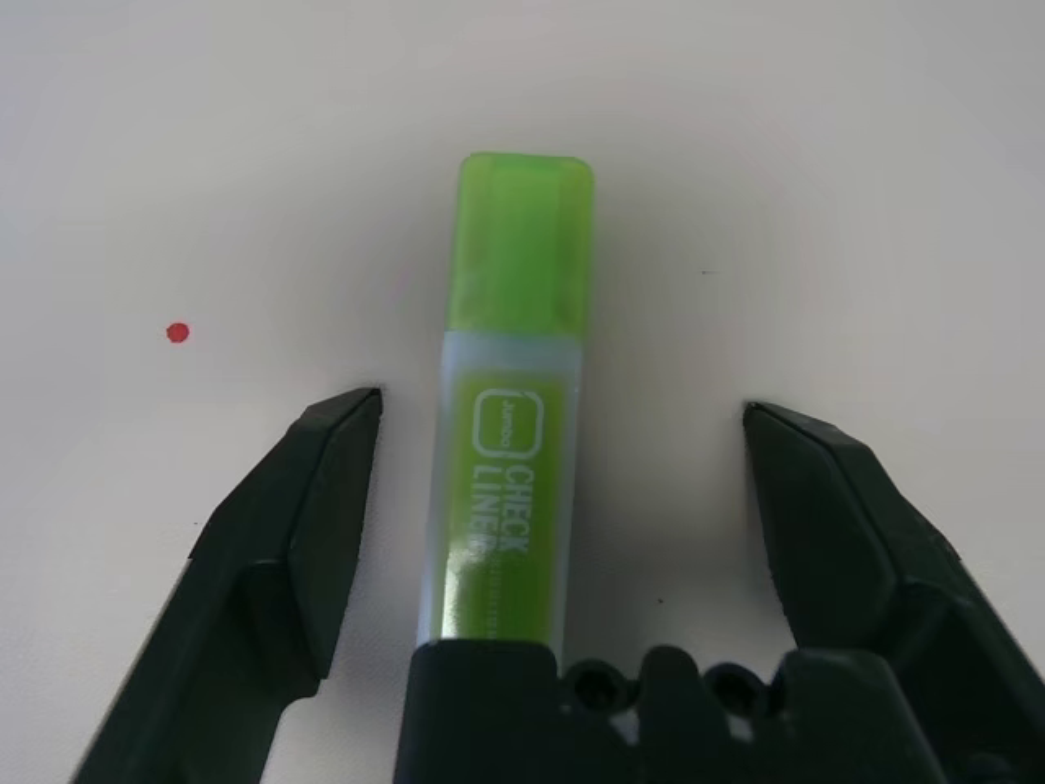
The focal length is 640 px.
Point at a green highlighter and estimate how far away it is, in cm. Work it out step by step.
Position in the image: (510, 379)
Edge pixels: (440, 396), (577, 407)
Size in the image = √((577 − 440)² + (407 − 396)²) = 137 px
True size ≈ 2.3 cm
Distance = focal length × true size ÷ size in the image = 640 × 2.3 ÷ 137 = 10.7 cm
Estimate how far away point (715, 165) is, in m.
0.131
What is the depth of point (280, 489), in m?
0.086
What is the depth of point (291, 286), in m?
0.128
